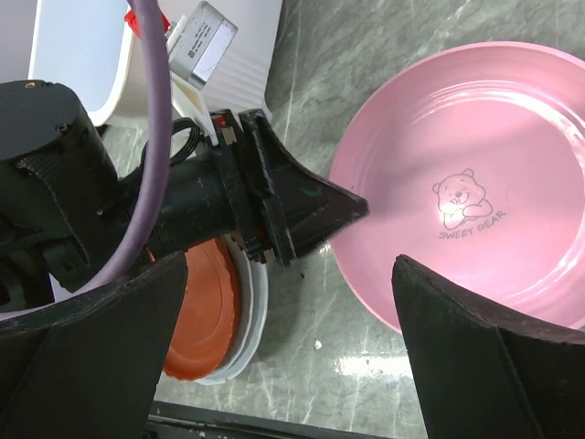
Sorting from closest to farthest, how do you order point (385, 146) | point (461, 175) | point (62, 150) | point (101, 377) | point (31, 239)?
point (101, 377) < point (62, 150) < point (31, 239) < point (461, 175) < point (385, 146)

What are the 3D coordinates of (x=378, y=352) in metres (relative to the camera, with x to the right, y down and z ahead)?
(0.064, 0.110, 0.291)

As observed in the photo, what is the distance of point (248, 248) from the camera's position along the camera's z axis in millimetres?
227

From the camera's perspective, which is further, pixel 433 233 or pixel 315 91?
pixel 315 91

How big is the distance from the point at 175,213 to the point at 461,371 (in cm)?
17.5

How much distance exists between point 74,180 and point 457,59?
24.2 centimetres

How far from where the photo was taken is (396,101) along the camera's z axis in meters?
0.28

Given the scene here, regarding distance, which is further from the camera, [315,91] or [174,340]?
[174,340]

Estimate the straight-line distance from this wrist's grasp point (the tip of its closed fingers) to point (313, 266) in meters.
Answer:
0.19

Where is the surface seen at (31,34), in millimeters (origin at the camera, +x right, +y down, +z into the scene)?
(-547, -374, 724)

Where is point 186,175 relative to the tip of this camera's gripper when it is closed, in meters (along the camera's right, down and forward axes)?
(-0.063, -0.044, 0.066)

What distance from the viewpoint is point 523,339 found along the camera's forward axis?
2.51 inches

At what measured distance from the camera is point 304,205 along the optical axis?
0.24m

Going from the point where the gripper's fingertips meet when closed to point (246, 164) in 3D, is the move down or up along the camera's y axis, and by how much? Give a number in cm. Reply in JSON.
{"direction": "up", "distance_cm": 5.1}

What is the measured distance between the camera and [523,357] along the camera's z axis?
0.06m

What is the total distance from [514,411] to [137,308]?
0.10m

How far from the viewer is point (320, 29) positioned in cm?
35.1

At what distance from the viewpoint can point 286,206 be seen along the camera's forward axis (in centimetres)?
23.3

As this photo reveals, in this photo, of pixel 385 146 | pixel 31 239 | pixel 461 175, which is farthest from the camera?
pixel 385 146

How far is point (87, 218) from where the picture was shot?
6.82 inches

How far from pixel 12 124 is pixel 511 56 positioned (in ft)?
0.90

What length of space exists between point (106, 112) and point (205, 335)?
0.736 ft

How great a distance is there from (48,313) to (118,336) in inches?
0.70

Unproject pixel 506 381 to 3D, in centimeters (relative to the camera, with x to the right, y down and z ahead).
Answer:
(3.8, 3.0, 6.6)

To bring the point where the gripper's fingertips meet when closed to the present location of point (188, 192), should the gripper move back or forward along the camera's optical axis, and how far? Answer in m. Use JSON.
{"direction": "forward", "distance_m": 0.064}

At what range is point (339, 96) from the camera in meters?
0.33
